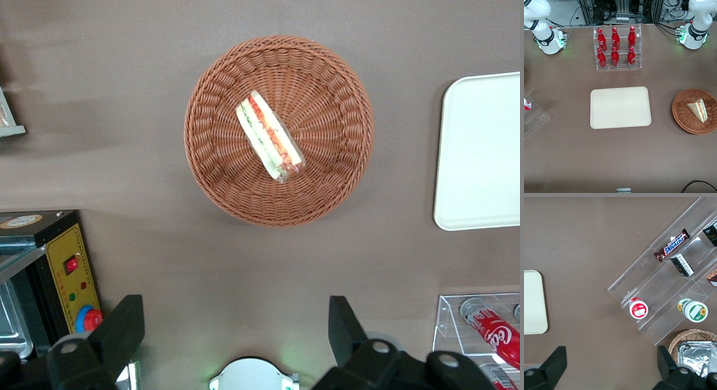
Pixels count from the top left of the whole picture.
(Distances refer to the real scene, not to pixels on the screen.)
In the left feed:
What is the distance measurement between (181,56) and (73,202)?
33.7 cm

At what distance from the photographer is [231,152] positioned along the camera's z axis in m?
0.539

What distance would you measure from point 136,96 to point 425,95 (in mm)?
481

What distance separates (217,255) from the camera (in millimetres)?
619

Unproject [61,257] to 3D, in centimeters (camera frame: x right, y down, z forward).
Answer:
(-34.3, 10.0, 53.5)

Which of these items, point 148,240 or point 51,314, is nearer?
point 51,314

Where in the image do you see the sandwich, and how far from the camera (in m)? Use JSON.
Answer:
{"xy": [269, 137], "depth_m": 0.450}

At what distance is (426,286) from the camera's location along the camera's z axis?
24.68 inches

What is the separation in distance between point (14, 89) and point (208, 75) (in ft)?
1.142

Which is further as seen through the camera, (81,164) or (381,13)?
(81,164)

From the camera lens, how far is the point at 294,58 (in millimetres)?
472

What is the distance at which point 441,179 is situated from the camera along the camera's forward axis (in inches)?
21.74

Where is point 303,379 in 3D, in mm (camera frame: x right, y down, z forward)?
(94, 409, 714)

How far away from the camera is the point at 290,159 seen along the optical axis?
428mm

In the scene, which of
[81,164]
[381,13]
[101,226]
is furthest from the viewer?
[101,226]

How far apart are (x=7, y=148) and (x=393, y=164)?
0.691m

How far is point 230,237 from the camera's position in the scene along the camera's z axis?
1.989 feet

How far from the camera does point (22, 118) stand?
21.49 inches

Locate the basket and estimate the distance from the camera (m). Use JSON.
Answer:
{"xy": [333, 175], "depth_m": 0.538}
